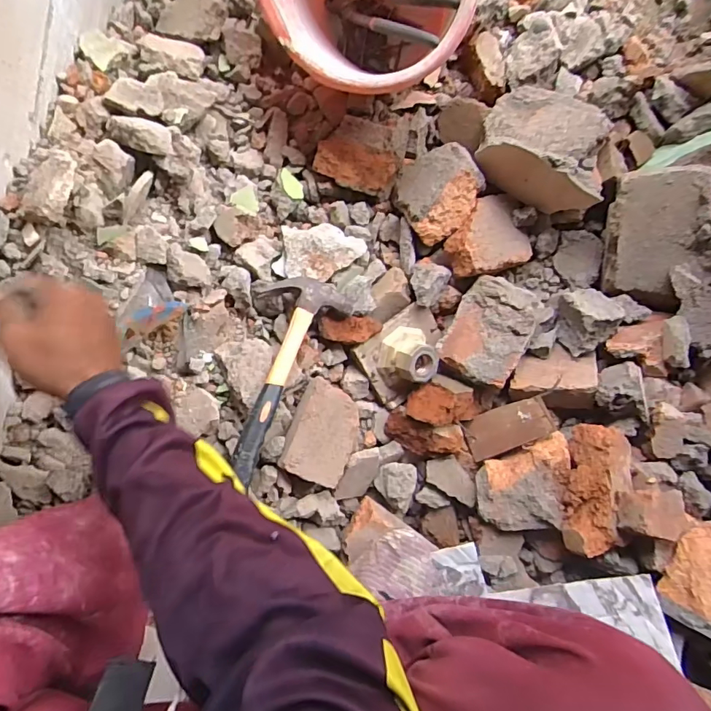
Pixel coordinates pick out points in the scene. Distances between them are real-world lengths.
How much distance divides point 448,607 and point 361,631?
6.4cm

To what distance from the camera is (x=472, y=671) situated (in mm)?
245

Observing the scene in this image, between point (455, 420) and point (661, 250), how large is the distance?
36.0cm

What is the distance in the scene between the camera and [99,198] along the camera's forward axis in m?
0.531

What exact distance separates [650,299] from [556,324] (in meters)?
0.131

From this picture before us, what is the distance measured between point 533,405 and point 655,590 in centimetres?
27.4

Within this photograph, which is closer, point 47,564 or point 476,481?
point 47,564

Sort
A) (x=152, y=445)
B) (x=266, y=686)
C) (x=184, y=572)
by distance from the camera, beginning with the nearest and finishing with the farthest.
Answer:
(x=266, y=686) → (x=184, y=572) → (x=152, y=445)

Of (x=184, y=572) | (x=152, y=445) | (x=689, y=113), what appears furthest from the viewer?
(x=689, y=113)

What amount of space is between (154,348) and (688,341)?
686 millimetres

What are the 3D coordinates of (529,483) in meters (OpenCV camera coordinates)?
(0.234, 0.173, 0.638)

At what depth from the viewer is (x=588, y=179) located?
0.634 meters

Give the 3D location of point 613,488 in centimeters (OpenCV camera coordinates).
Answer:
(33.6, 17.4, 61.6)

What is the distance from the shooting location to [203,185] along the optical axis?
0.614 metres

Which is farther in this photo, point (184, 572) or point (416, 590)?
point (416, 590)

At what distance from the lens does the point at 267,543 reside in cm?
32.3

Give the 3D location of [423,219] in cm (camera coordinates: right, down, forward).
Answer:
(9.5, -18.9, 66.7)

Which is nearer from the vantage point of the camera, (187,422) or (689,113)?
(187,422)

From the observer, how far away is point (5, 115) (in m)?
0.477

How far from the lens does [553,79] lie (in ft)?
2.329

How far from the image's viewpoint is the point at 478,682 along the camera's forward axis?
23.7 centimetres

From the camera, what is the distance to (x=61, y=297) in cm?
36.3

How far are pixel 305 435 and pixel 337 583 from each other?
0.984 feet
